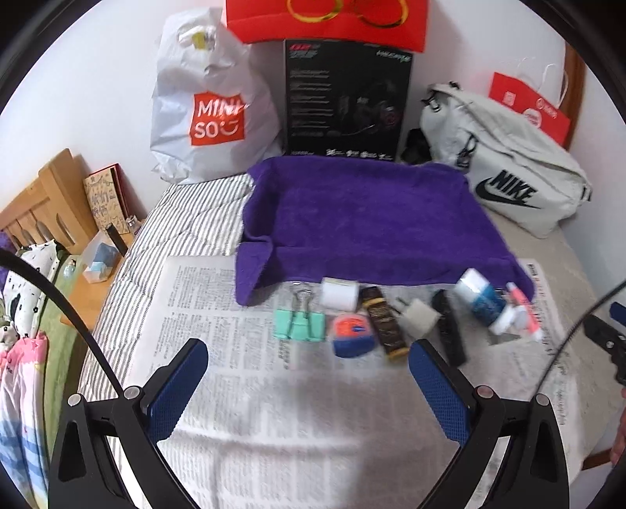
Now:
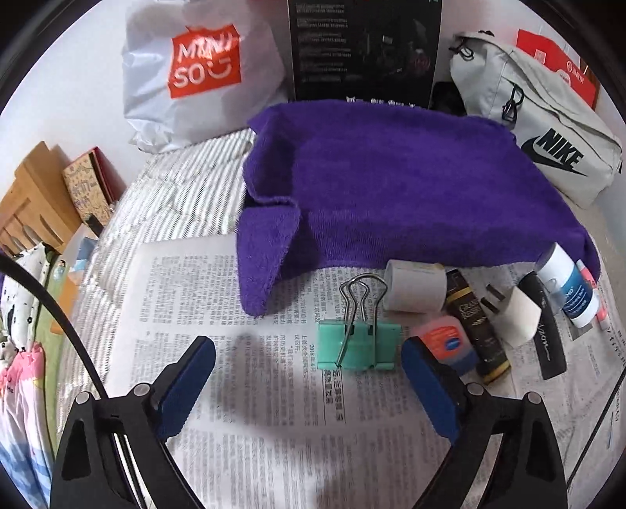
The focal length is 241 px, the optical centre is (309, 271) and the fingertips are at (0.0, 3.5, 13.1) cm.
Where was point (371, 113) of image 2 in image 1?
[342, 167]
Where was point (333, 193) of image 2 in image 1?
[301, 232]
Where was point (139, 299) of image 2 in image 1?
[167, 292]
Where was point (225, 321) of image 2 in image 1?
[225, 308]
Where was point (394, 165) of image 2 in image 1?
[351, 211]
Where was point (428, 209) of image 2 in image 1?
[368, 244]
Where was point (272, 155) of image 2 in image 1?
[263, 203]
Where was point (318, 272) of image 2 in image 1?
[284, 283]
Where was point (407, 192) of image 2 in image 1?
[356, 231]
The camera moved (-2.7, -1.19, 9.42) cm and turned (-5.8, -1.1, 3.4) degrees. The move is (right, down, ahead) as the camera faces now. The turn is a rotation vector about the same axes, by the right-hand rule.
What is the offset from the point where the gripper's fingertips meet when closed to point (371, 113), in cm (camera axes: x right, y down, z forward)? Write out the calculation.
In image 1: (342, 167)
Lens distortion: too large to triangulate
Depth ≈ 23.8 cm
Right of the camera ≈ 7.5 cm
Down from the camera ≈ -19.1 cm
Offset = (right, down, depth) - fingertips = (7.5, -19.1, 23.8) - (0.0, 3.5, 13.1) = (7.5, -22.6, 10.7) cm
Is that point where the fingertips would close? no
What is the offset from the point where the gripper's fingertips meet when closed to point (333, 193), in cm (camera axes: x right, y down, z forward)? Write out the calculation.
In image 1: (301, 232)
Lens distortion: small
Without the rotation = (301, 232) rotated by (5.8, 1.1, -3.4) degrees = (302, 207)
Shift in x = 302 - 333 = -31 px
Pixels from centre = 302 - 309 = -7 px
Depth = (focal length × move right - pixels from centre × move ahead) / shift = (241 × (-2.7) - (-7) × 9.42) / (-31) = (-650.7 - (-65.94)) / (-31) = -584.76 / (-31) = 18.9 cm
Right of the camera ≈ 2.0 cm
Down from the camera ≈ -6.4 cm
Offset = (right, down, depth) - fingertips = (2.0, -6.4, 18.9) - (0.0, 3.5, 13.1) = (2.0, -9.9, 5.8) cm
Is that point where the fingertips would close? no
